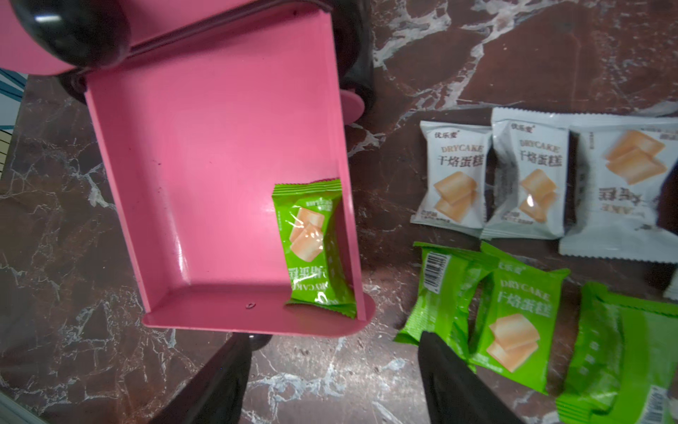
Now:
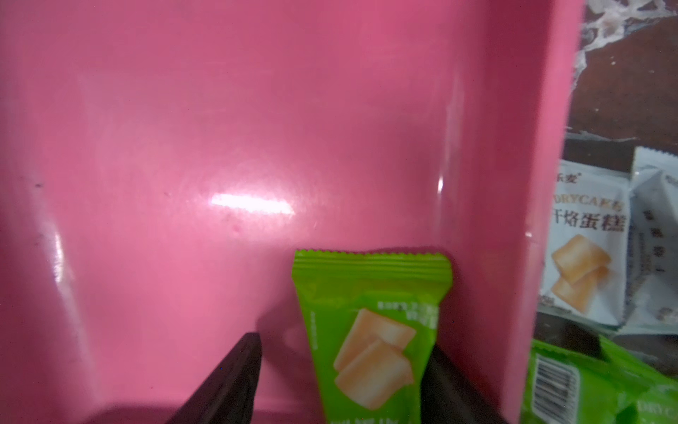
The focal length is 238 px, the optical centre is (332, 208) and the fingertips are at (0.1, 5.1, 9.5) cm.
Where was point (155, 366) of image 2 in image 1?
[210, 259]
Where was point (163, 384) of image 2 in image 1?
[214, 269]
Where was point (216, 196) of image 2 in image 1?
[237, 163]
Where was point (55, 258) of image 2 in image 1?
[166, 199]
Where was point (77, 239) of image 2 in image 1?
[175, 188]
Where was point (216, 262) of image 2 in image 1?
[238, 197]
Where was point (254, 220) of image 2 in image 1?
[255, 173]
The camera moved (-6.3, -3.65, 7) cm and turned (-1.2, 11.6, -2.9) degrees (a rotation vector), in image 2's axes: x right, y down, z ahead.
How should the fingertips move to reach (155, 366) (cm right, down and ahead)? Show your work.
Same point in image 1: (210, 259)
Lens distortion: small
Without the rotation = (210, 259) rotated by (1.2, -11.6, 2.9) degrees = (139, 252)
Shift in y = 252 - 366 = -114 px
Pixels from centre = 252 - 208 = 44 px
Depth = (focal length · move down - pixels from centre · move ahead) / shift = (238 · (-3.65) - 44 · 7) / (-114) = (-868.7 - 308) / (-114) = -1176.7 / (-114) = 10.3 cm
Right of the camera ≈ -7.7 cm
Down from the camera ≈ 6.3 cm
Offset = (right, down, depth) - fingertips = (-7.7, 6.3, 10.3) - (0.1, 5.1, 9.5) = (-7.8, 1.2, 0.8) cm
Is that point where the fingertips would close? no
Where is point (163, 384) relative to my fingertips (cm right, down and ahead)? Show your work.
Same point in image 1: (214, 269)
Lens distortion: small
Without the rotation = (214, 269) rotated by (1.2, -11.6, 2.9) degrees = (144, 264)
Shift in y = 264 - 384 = -120 px
Pixels from centre = 264 - 208 = 56 px
Depth = (focal length · move down - pixels from centre · move ahead) / shift = (238 · (-3.65) - 56 · 7) / (-120) = (-868.7 - 392) / (-120) = -1260.7 / (-120) = 10.5 cm
Right of the camera ≈ -7.5 cm
Down from the camera ≈ 7.3 cm
Offset = (right, down, depth) - fingertips = (-7.5, 7.3, 10.5) - (0.1, 5.1, 9.5) = (-7.6, 2.2, 1.0) cm
Is that point where the fingertips would close? no
